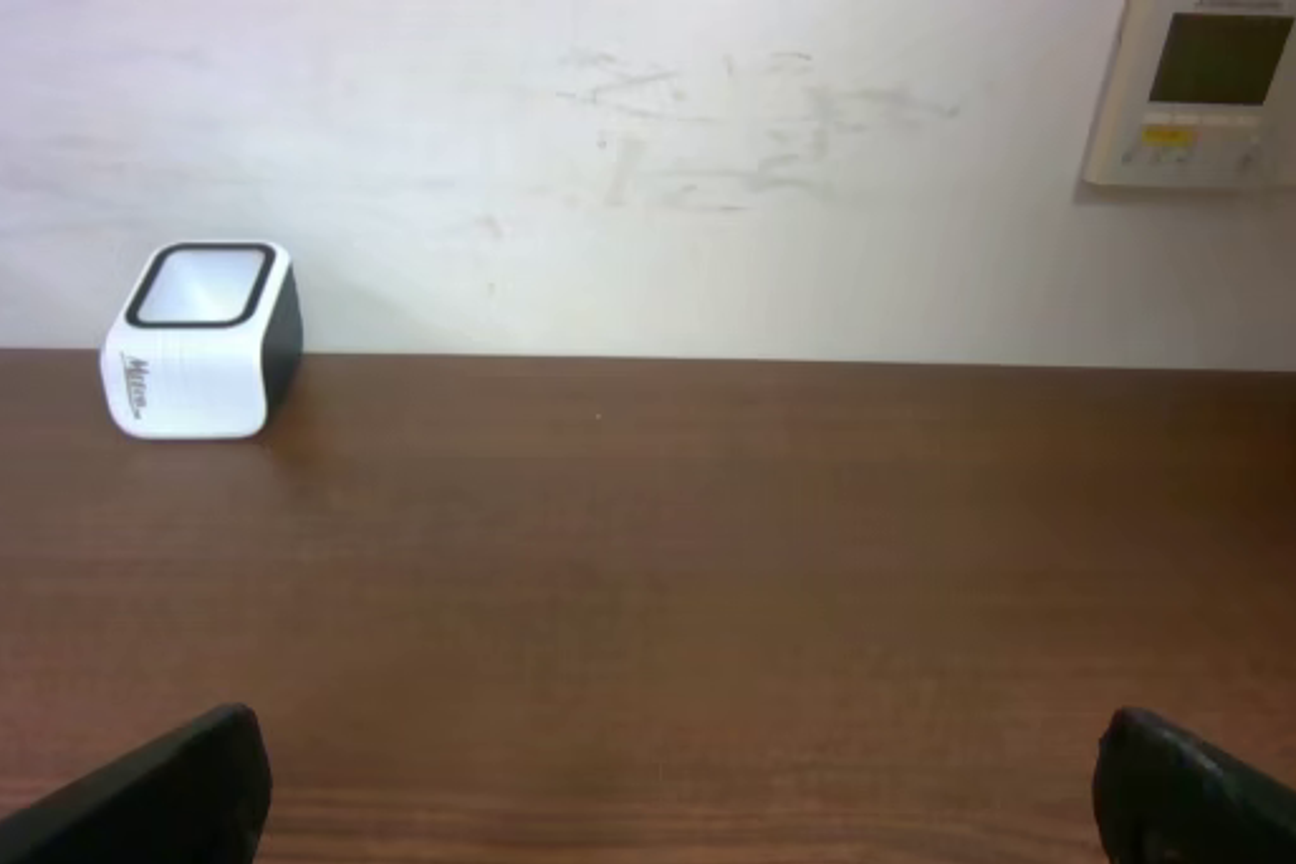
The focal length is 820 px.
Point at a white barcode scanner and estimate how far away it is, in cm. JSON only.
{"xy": [203, 342], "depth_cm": 47.3}
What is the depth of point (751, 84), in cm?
53.9
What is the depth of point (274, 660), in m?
0.339
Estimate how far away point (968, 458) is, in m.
0.516
